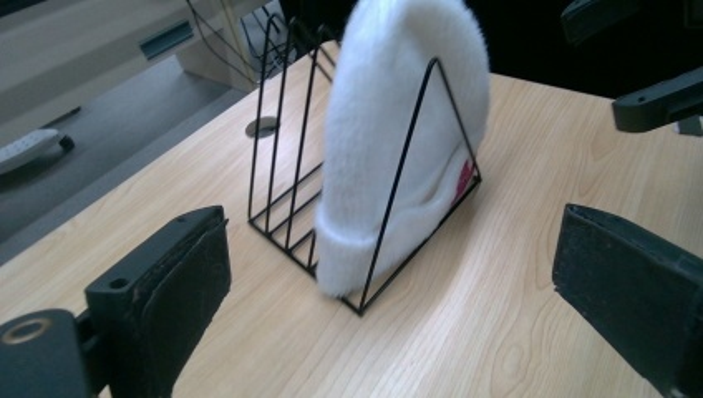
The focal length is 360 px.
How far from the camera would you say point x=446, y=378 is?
roughly 256 millimetres
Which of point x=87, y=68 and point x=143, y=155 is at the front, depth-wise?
point x=87, y=68
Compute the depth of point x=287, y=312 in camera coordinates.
roughly 306 millimetres
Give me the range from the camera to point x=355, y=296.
roughly 307 millimetres
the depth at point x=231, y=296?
roughly 323 millimetres
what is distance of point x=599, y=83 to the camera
roughly 1174 millimetres
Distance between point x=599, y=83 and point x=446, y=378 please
roughly 1288 millimetres
